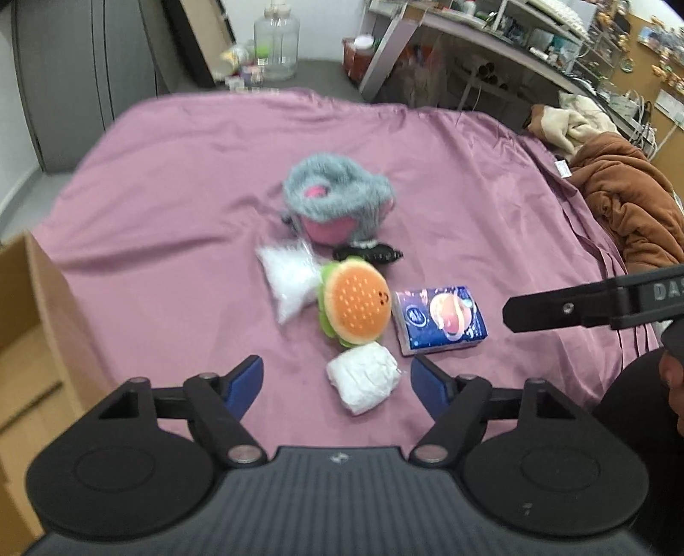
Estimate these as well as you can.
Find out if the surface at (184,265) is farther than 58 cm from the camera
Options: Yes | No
No
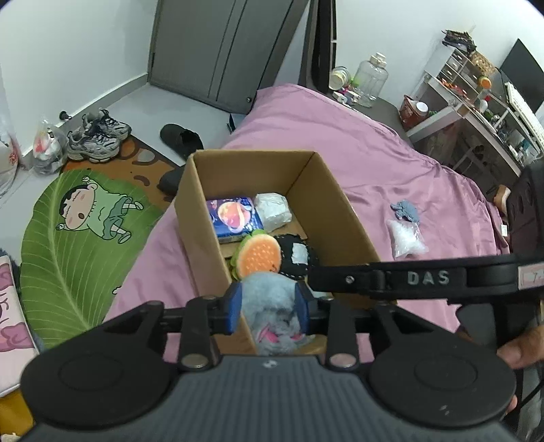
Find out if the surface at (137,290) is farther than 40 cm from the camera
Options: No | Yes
No
